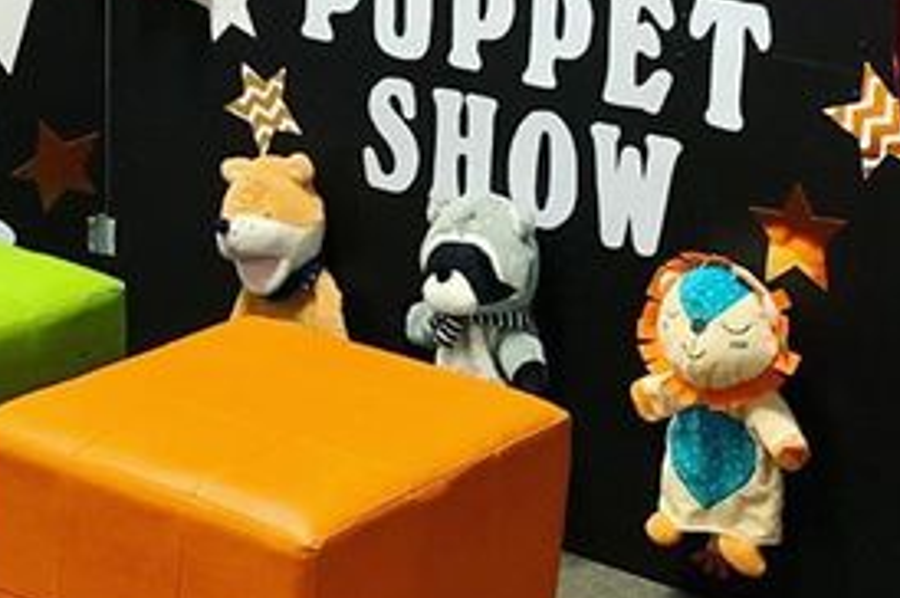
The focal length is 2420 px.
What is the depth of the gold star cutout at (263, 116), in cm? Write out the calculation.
Edge pixels: (261, 73), (261, 156)
Physical span ≈ 10.9 cm
Apparent span = 156 - 73 = 83 px
Distance = focal length * physical span / apparent span = 2420 * 10.9 / 83 = 317.8 cm
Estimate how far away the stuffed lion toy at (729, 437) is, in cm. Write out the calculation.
Edge pixels: (700, 255), (738, 577)
Physical span ≈ 38.6 cm
Apparent span = sqrt((738 - 700)^2 + (577 - 255)^2) = 324 px
Distance = focal length * physical span / apparent span = 2420 * 38.6 / 324 = 288.3 cm
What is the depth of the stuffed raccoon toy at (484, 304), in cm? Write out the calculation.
Edge pixels: (488, 191), (489, 382)
Physical span ≈ 23.7 cm
Apparent span = sqrt((489 - 488)^2 + (382 - 191)^2) = 191 px
Distance = focal length * physical span / apparent span = 2420 * 23.7 / 191 = 300.3 cm
